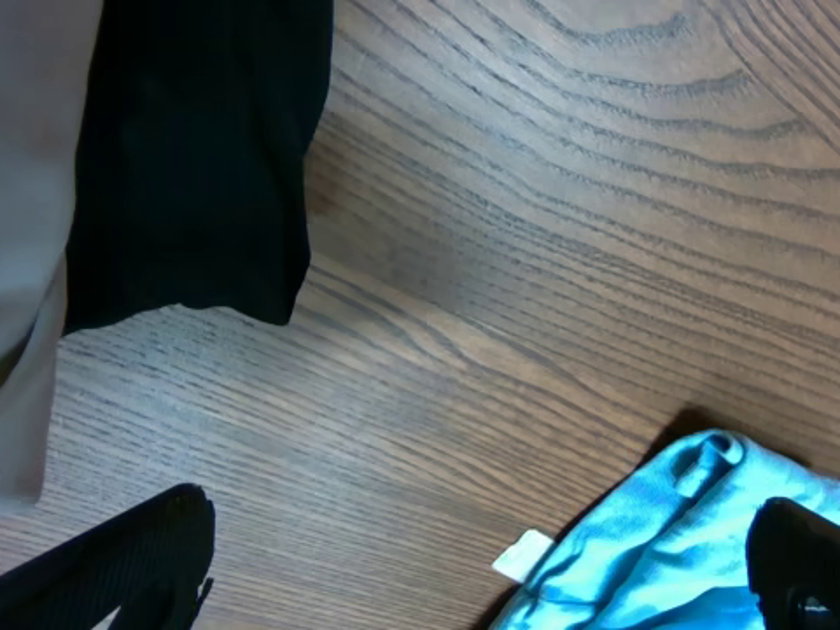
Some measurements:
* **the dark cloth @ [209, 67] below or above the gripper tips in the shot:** above
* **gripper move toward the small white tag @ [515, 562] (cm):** right 1.4, down 14.1 and forward 11.0
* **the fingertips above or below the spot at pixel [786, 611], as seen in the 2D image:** above
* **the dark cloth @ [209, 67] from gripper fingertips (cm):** 9.3
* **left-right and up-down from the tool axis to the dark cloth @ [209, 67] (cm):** left 4.9 and up 6.8
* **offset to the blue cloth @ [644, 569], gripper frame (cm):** right 7.2, down 14.0 and forward 10.6
